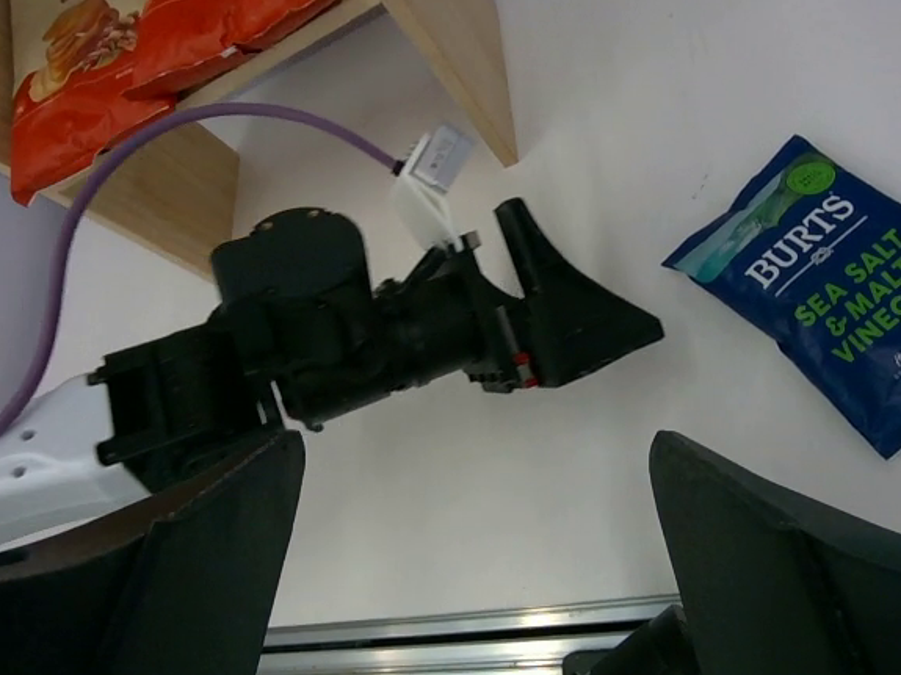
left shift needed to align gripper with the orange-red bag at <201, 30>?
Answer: Yes.
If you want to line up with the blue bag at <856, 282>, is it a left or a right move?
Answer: Right.
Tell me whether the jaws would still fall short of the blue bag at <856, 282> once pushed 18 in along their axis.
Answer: No.
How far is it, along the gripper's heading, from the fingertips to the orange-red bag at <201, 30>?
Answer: 36.6 cm.
